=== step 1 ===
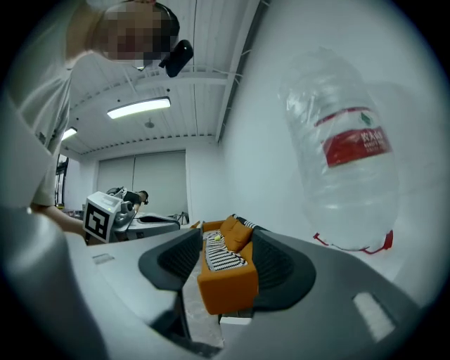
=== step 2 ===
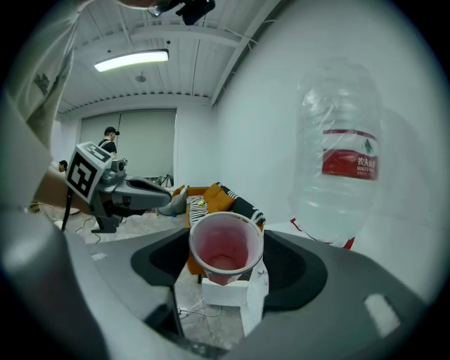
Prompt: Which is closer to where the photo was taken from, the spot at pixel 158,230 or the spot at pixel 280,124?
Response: the spot at pixel 280,124

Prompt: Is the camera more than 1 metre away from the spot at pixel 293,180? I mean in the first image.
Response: nope

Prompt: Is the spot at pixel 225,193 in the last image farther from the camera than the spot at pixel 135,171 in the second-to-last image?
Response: nope

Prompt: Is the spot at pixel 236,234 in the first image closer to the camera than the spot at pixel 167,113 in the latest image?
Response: yep

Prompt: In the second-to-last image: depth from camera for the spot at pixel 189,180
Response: 2.76 metres

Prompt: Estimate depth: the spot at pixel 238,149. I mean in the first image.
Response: 1.70 metres

